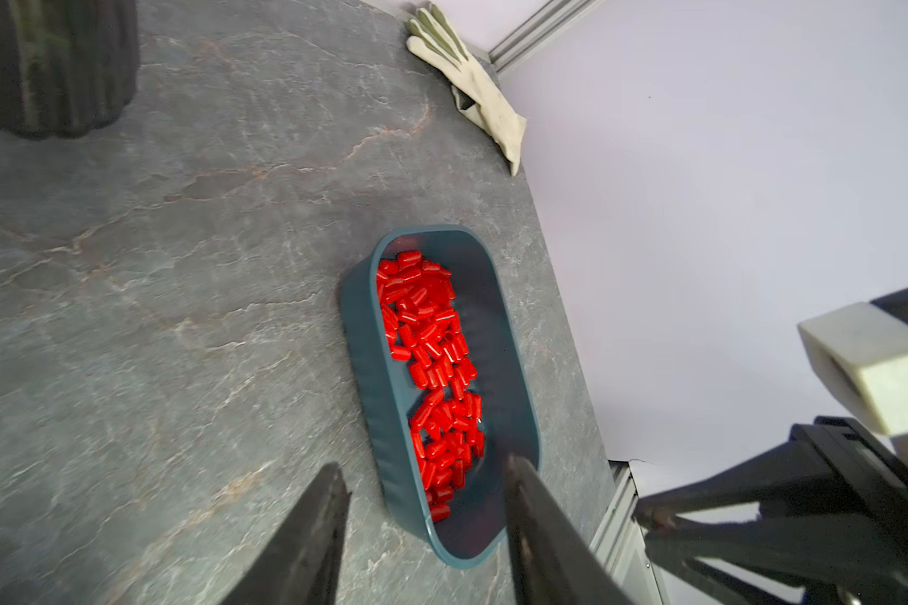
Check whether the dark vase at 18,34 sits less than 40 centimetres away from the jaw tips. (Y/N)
Y
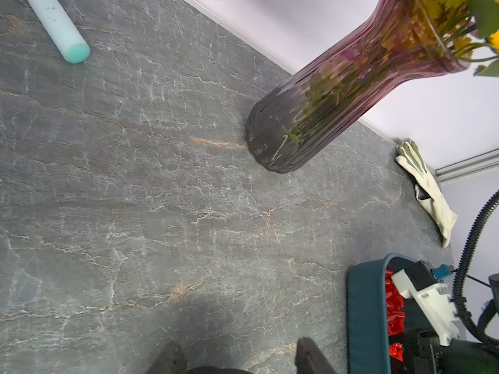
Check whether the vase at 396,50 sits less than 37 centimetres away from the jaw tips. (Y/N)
Y
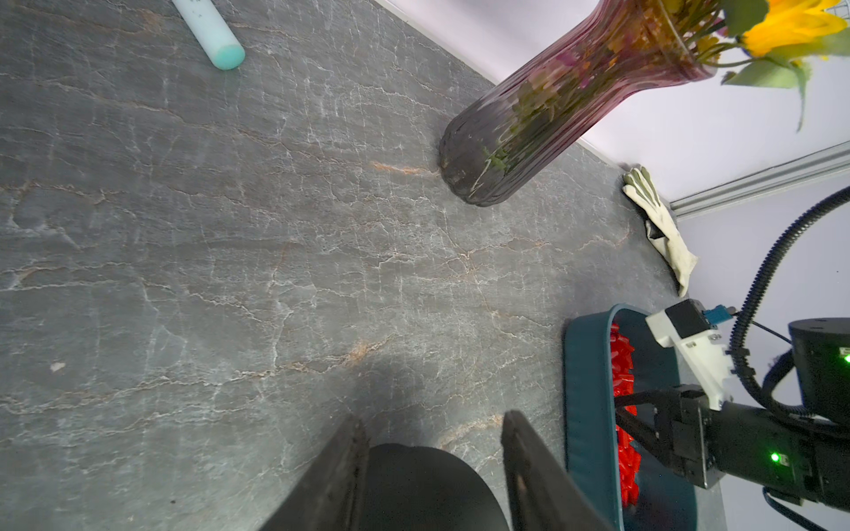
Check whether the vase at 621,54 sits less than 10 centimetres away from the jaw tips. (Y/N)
N
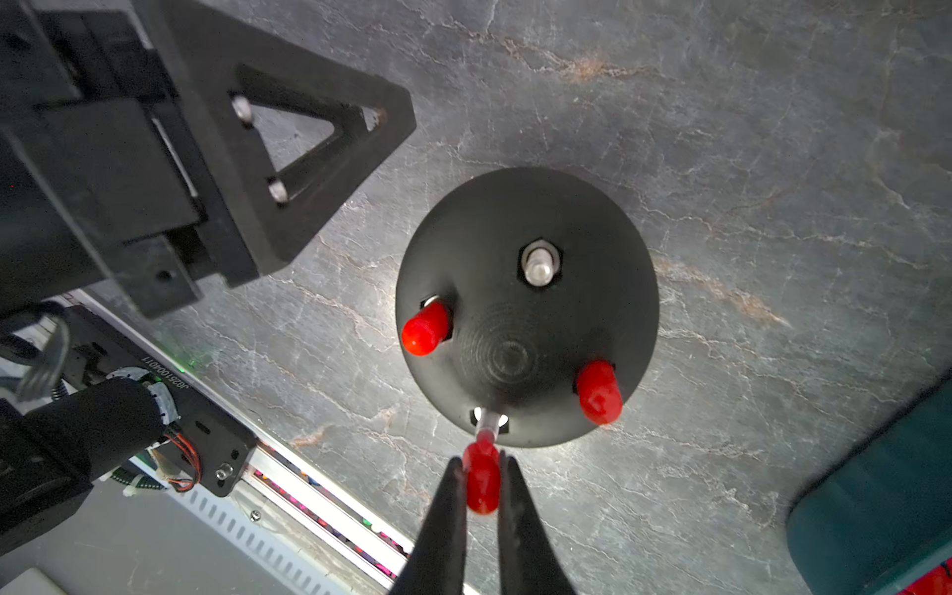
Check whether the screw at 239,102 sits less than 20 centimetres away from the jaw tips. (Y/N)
Y
